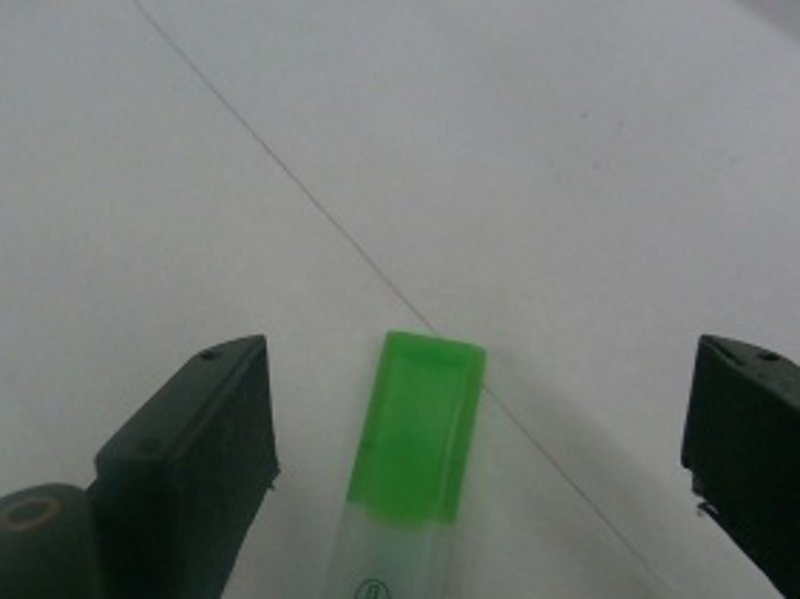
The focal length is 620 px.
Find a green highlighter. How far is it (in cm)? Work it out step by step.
Position in the image: (387, 583)
Edge pixels: (347, 504), (452, 525)
Size in pixels = √((452 - 347)² + (525 - 504)²) = 107 px
Actual size ≈ 2.3 cm
Distance from the camera = focal length · actual size / size in pixels = 620 · 2.3 / 107 = 13.3 cm
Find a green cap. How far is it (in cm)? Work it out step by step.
Position in the image: (409, 461)
Edge pixels: (398, 522), (435, 338)
Size in pixels = √((435 - 398)² + (522 - 338)²) = 188 px
Actual size ≈ 4.0 cm
Distance from the camera = focal length · actual size / size in pixels = 620 · 4.0 / 188 = 13.2 cm
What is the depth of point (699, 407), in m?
0.095
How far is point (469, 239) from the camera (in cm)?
15.9
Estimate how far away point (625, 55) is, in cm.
17.0
